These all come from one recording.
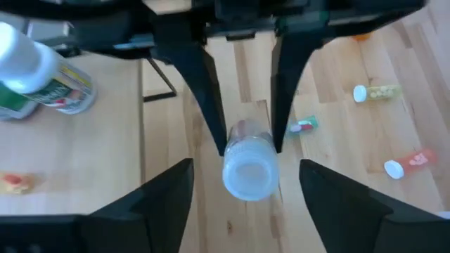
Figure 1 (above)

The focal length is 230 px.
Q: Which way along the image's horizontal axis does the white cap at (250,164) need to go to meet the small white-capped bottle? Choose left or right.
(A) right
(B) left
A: (B) left
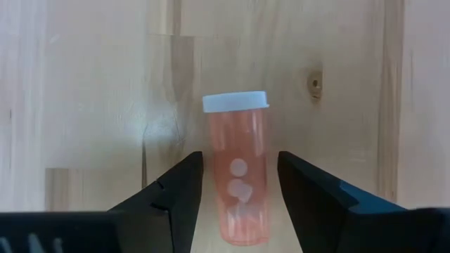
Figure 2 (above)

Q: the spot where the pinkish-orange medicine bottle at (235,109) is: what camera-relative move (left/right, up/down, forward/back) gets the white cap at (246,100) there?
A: 0.5 cm to the left, 0.4 cm down, 0.1 cm back
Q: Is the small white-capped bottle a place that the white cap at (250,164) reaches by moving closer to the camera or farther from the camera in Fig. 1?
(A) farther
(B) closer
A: (A) farther
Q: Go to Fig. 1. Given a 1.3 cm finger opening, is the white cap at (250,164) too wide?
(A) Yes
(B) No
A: (A) Yes
